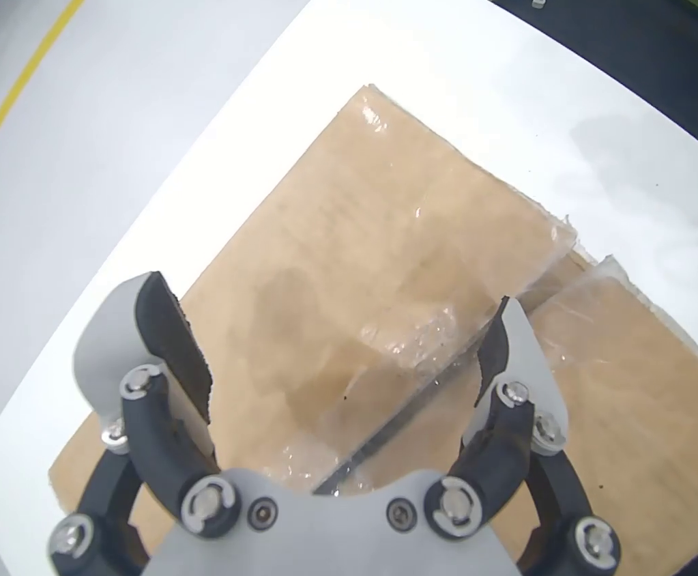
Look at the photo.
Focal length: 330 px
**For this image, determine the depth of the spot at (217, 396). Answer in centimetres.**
17.2

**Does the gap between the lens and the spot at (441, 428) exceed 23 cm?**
no

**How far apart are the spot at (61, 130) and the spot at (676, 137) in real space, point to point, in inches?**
73.9

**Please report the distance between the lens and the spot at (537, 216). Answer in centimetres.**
13.2

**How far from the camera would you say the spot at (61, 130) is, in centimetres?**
125.6

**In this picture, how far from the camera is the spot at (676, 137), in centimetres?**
26.5

